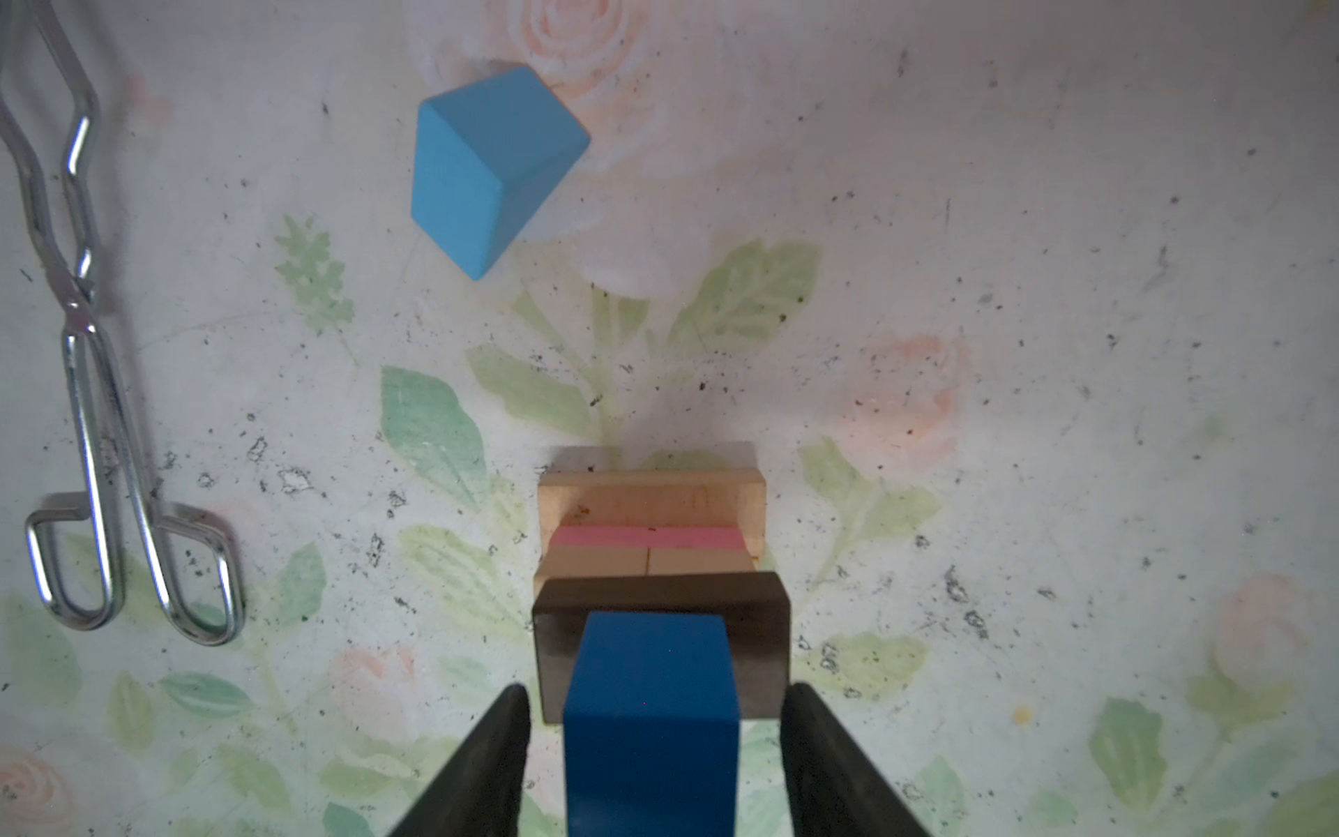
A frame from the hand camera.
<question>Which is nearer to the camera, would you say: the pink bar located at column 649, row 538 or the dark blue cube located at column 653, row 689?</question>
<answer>The dark blue cube, I think.</answer>
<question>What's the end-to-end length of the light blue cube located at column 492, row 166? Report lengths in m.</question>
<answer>Estimated 0.055 m.</answer>
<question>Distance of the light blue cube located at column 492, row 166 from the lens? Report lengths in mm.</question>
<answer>122 mm from the camera.</answer>
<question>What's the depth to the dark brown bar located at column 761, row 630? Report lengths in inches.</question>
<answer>The depth is 4.2 in.</answer>
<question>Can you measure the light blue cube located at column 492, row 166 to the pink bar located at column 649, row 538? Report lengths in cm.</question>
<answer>10.5 cm or so.</answer>
